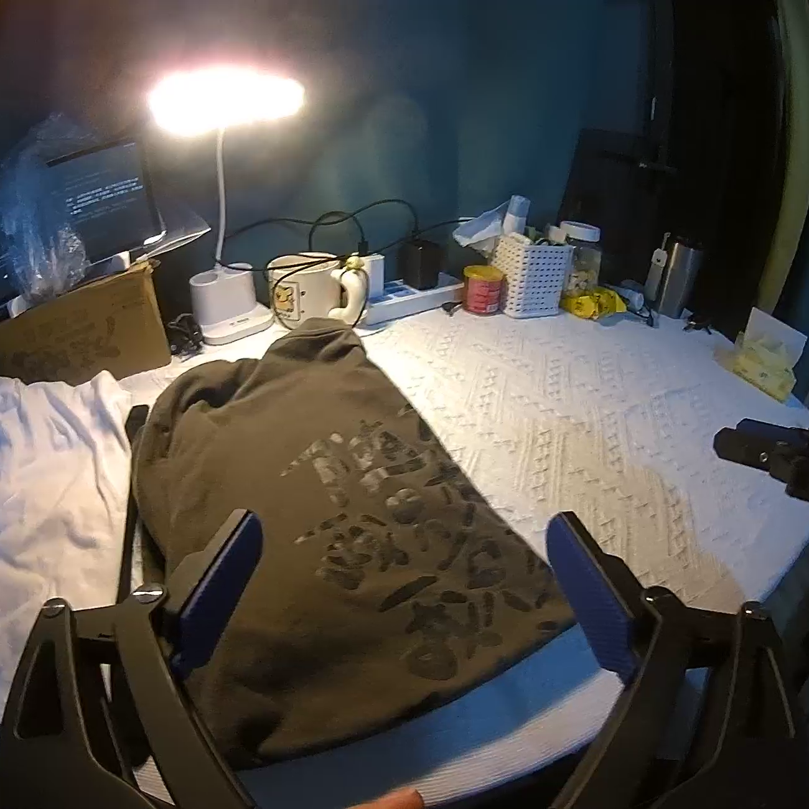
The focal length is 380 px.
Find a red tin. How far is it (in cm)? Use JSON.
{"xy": [483, 289], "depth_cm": 51.6}
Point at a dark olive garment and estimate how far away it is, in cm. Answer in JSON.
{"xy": [308, 498], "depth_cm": 25.2}
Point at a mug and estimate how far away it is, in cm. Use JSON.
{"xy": [308, 289], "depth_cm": 45.0}
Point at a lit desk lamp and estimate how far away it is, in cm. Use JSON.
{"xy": [220, 186], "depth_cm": 36.2}
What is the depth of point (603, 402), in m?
0.39
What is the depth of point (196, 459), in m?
0.25
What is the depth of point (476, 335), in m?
0.49
